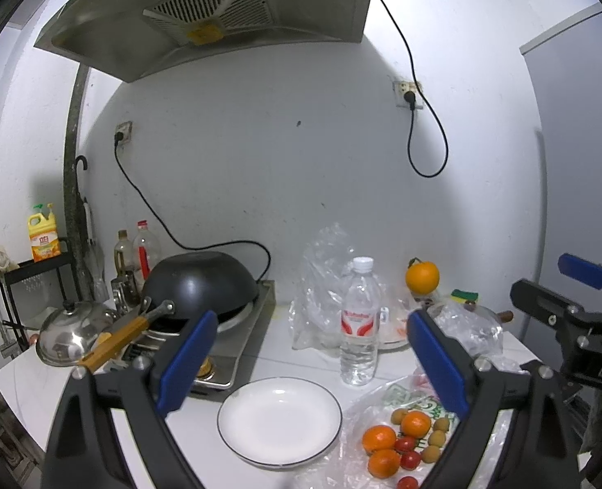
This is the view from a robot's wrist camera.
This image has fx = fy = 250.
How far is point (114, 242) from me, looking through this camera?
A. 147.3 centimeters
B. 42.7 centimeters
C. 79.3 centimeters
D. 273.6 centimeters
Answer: C
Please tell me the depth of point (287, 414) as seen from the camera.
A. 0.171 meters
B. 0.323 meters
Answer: B
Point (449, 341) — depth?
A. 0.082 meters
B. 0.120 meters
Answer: A
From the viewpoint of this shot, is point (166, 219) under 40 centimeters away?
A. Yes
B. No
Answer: B
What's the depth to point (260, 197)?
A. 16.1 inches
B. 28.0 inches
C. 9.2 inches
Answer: B
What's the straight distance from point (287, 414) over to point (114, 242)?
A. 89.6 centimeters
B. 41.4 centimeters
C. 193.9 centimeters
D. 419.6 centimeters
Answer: A
